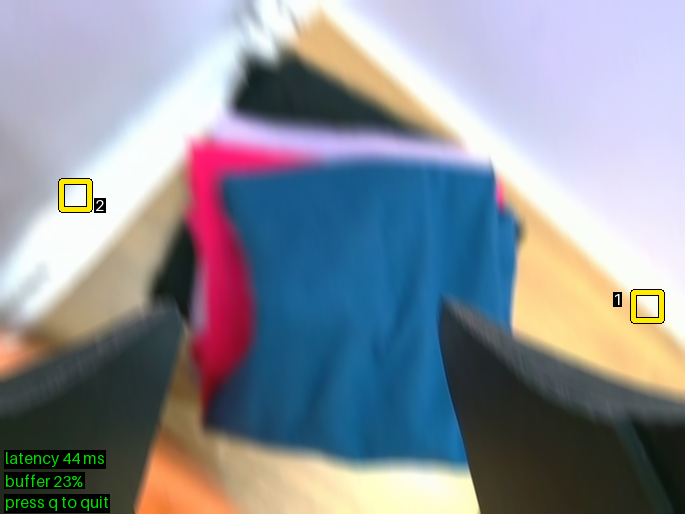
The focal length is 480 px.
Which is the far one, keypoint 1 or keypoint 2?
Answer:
Keypoint 1 is more distant.
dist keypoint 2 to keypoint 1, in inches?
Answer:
It comes to 23.0 inches.
